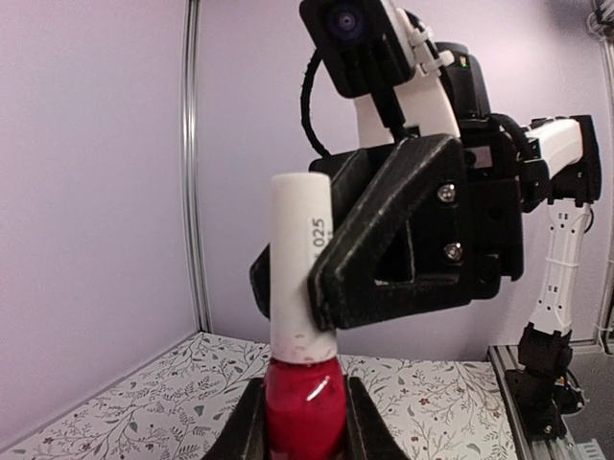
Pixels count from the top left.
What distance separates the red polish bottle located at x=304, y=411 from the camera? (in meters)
0.063 m from the camera.

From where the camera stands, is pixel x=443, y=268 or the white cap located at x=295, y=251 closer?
That's the white cap located at x=295, y=251.

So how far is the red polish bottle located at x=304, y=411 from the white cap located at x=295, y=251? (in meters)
Estimated: 0.036 m.

